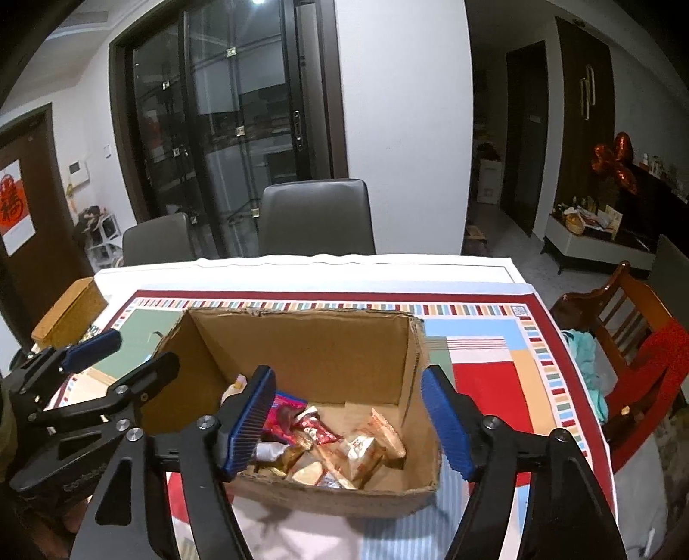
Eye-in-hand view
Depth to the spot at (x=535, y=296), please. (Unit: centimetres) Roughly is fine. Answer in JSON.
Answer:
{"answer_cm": 44}
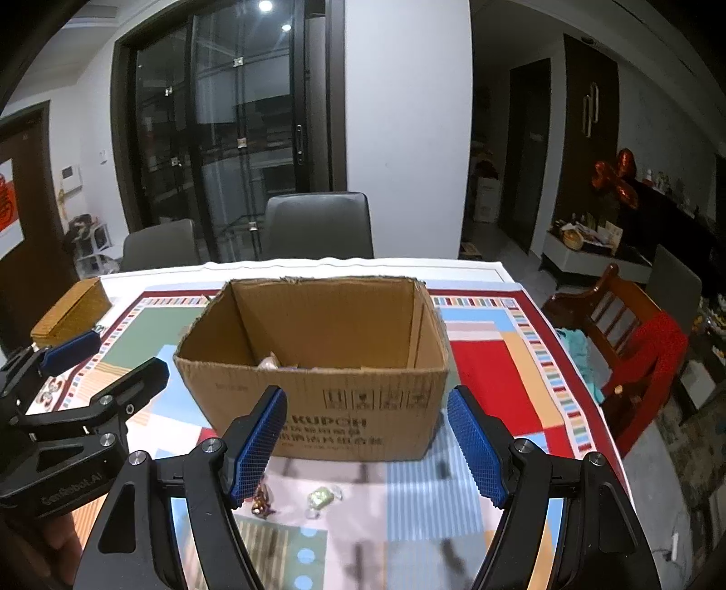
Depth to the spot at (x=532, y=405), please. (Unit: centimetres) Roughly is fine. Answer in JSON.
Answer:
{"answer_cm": 33}
